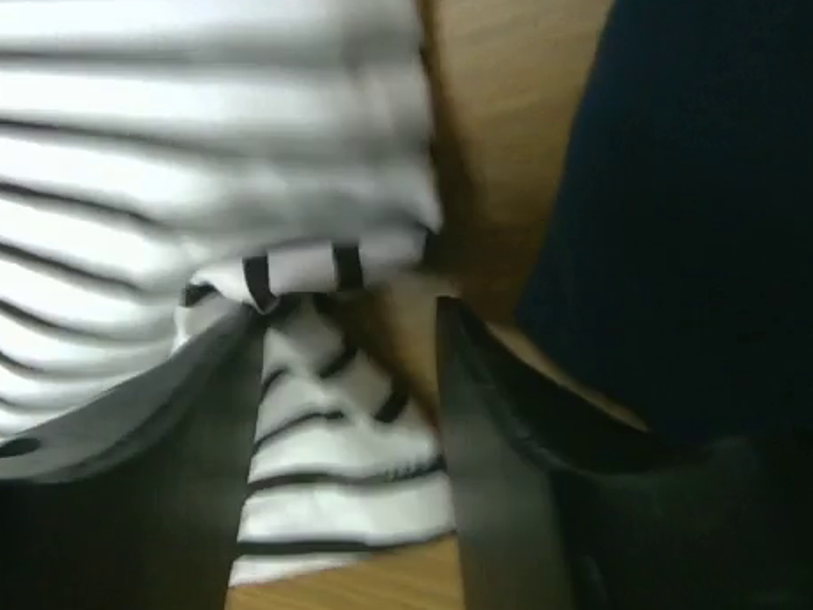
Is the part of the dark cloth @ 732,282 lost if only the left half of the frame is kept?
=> yes
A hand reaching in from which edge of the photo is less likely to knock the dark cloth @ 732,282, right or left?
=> left
